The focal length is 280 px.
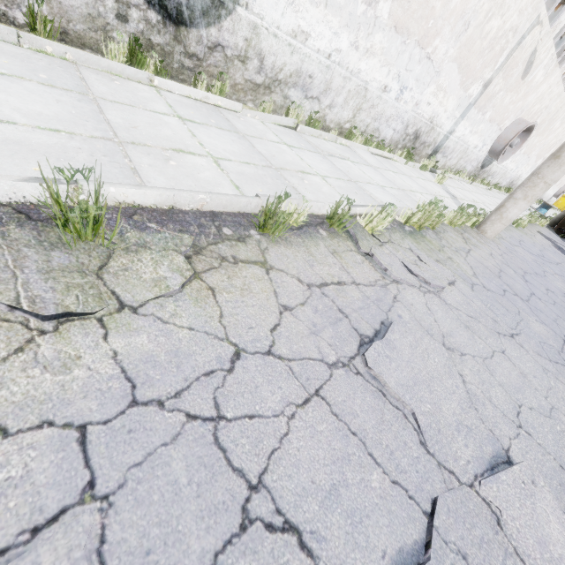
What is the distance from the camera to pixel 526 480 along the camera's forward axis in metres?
1.76

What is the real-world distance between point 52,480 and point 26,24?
212 inches

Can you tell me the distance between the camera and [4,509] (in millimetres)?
877

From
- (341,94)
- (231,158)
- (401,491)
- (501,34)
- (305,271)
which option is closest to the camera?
(401,491)

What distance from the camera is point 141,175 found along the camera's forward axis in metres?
2.48

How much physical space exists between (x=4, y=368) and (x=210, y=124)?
4.07 m

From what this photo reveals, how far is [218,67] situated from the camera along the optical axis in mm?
5164

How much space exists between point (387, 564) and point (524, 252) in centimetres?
943

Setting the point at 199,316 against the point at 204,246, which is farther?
the point at 204,246

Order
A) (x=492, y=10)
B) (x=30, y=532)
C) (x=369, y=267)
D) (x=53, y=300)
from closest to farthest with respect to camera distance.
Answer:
(x=30, y=532)
(x=53, y=300)
(x=369, y=267)
(x=492, y=10)

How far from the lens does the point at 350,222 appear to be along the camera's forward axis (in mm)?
3590

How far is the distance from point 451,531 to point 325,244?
2.35 metres

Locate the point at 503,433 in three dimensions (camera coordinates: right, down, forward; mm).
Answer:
(1671, 1137, 2135)

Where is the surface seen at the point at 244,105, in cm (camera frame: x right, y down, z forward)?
(-78, -370, 590)

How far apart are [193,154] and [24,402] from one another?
2858mm

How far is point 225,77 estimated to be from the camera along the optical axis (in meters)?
5.21

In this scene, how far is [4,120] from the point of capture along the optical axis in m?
2.20

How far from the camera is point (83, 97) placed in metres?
3.04

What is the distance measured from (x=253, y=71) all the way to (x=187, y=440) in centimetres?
648

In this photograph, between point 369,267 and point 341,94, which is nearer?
point 369,267

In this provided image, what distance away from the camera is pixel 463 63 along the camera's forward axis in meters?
8.78

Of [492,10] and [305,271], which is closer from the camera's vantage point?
[305,271]

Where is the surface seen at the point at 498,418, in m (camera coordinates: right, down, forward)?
(1.71, 1.07, 2.23)
